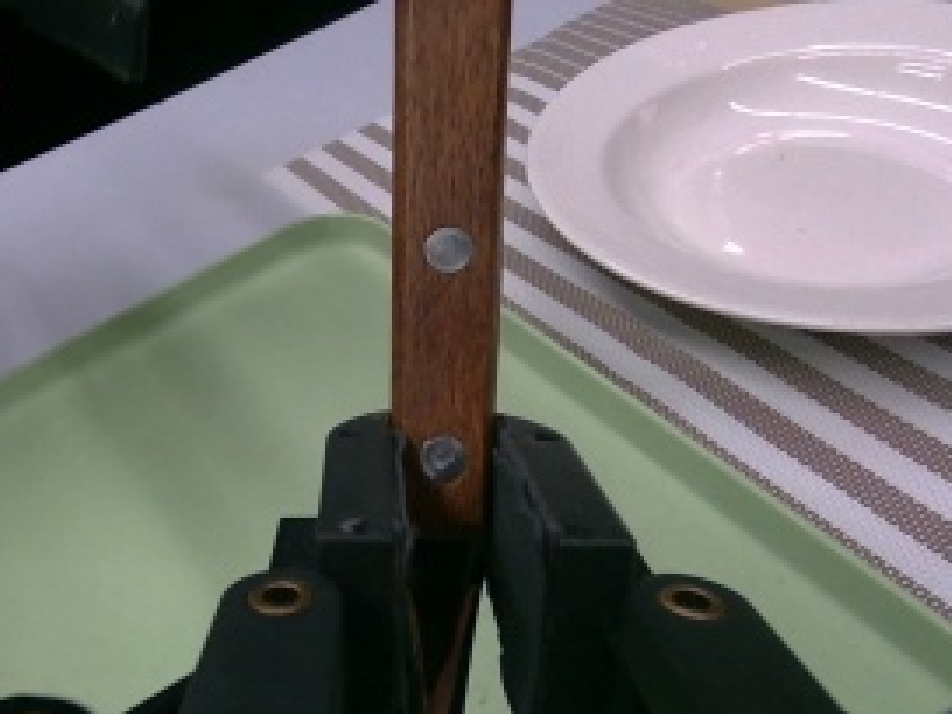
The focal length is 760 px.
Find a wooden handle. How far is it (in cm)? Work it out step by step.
Pixel: (467, 120)
Edges: (394, 262), (499, 265)
Apparent span = sqrt((499 - 394)^2 + (265 - 262)^2) = 105 px
True span ≈ 1.1 cm
Depth = focal length * true span / apparent span = 760 * 1.1 / 105 = 8.0 cm
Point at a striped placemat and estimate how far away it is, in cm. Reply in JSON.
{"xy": [925, 442], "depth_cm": 21.4}
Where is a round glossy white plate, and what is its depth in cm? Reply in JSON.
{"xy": [824, 166], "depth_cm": 29.6}
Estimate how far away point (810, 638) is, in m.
0.18
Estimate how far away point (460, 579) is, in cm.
9.0
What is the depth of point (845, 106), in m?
0.31
